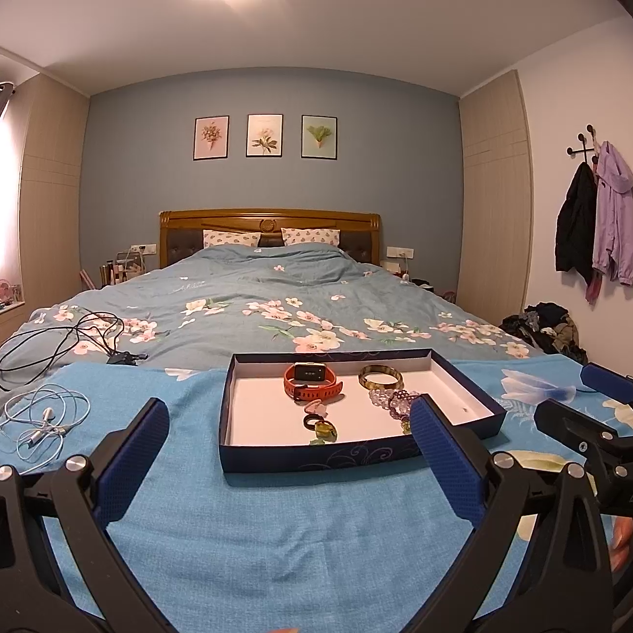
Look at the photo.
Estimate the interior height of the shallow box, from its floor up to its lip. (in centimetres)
3
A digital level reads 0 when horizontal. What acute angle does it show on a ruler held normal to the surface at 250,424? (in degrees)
89
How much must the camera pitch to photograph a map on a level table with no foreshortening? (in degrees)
74
